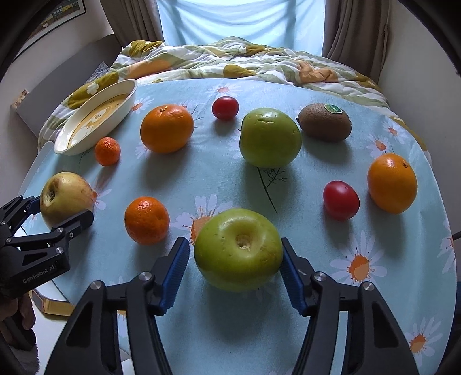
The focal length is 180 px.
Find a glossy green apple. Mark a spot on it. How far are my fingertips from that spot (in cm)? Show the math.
Where the fingertips would meet: at (232, 246), depth ≈ 12.9 cm
Glossy green apple: at (238, 249), depth ≈ 9.0 cm
Ahead = object depth − fingertip depth = 9.0 − 12.9 = -3.9 cm
Right of the fingertips ≈ 0.3 cm
Down from the fingertips ≈ -0.9 cm
Distance = √(ahead² + right² + down²) = √((-3.9)² + 0.3² + (-0.9)²) = 4.0 cm
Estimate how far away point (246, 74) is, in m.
0.553
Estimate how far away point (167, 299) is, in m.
0.069
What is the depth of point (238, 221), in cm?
9.8
